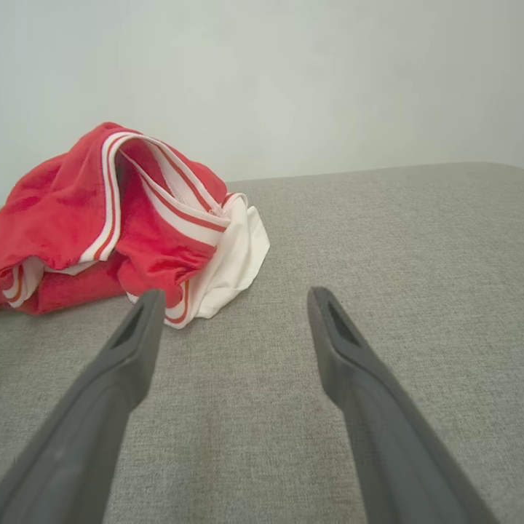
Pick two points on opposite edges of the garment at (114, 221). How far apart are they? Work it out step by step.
True size ≈ 10.9 cm
Opposite edges: (108, 297), (122, 126)
Size in the image = √((122 - 108)² + (297 - 126)²) = 172 px
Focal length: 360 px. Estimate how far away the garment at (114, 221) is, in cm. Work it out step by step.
Distance from the camera = focal length × true size / size in the image = 360 × 10.9 / 172 = 22.8 cm
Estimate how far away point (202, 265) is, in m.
0.210
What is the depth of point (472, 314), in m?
0.211
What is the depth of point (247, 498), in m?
0.146
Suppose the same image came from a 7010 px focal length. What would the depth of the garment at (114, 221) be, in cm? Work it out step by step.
Distance from the camera = focal length × true size / size in the image = 7010 × 10.9 / 172 = 444.2 cm
